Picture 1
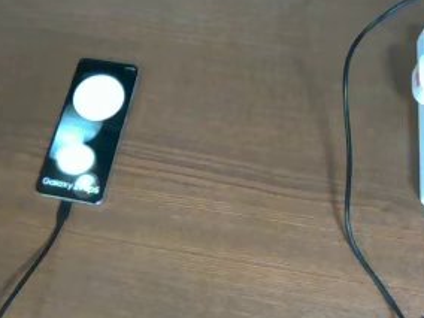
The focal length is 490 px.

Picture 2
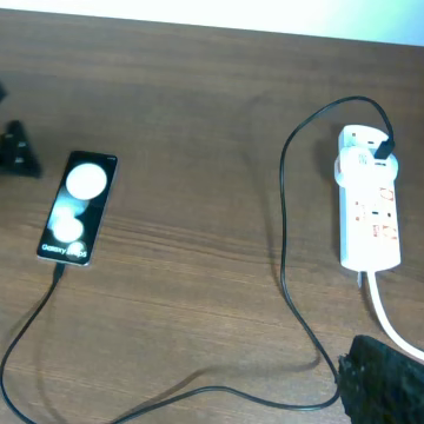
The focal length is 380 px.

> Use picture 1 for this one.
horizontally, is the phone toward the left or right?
Left
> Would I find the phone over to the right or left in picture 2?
Left
